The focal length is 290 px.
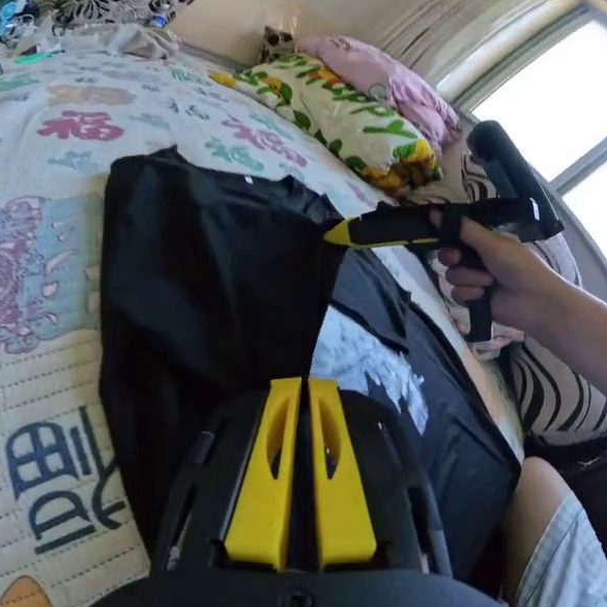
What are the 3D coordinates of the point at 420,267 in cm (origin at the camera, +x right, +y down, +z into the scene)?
(27.6, -9.3, 67.3)

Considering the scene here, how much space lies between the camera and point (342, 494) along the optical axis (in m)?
0.06

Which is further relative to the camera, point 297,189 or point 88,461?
point 297,189

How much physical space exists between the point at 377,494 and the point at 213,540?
43 mm

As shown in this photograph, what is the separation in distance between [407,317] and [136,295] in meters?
0.36

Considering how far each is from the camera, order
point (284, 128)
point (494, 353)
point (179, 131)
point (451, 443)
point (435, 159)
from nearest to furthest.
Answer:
point (451, 443)
point (179, 131)
point (494, 353)
point (284, 128)
point (435, 159)

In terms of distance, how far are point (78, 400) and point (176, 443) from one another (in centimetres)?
6.4

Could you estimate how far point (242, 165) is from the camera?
44.2cm

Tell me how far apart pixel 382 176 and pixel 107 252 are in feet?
3.31

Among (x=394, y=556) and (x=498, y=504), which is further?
(x=498, y=504)

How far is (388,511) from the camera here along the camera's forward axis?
5.7cm

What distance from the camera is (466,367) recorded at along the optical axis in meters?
0.49

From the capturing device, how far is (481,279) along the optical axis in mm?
221

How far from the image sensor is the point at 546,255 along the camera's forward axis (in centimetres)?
63.5

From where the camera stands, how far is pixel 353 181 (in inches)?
33.61

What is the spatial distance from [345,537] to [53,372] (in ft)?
0.58

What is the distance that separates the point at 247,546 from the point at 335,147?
1114 mm

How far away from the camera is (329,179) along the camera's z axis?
2.243ft

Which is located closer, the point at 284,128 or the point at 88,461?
the point at 88,461

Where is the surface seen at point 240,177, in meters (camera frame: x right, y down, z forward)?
(-0.084, -0.176, 0.388)

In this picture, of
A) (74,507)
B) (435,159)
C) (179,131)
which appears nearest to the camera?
(74,507)

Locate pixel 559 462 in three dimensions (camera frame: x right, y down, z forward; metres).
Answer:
(0.631, 0.340, 0.463)

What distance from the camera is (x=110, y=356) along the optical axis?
0.15 meters
